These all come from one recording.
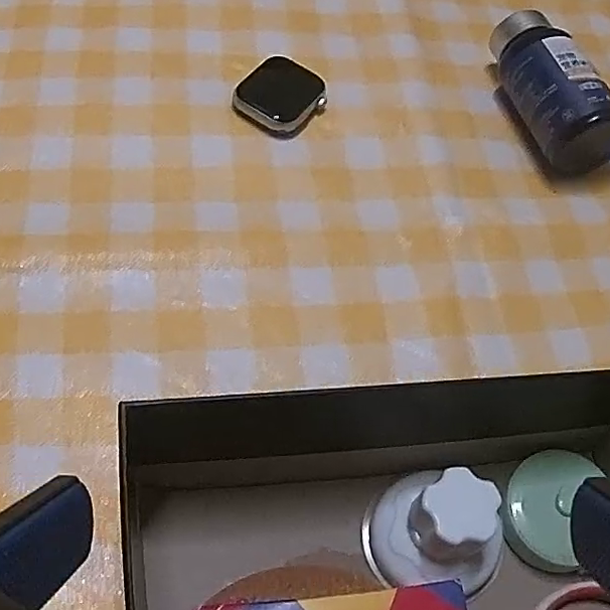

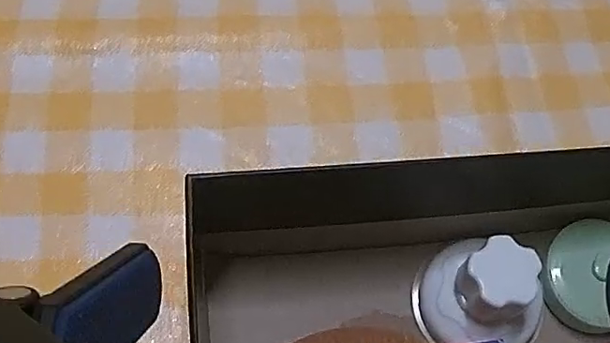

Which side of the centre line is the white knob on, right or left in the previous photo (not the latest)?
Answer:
right
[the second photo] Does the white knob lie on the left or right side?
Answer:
right
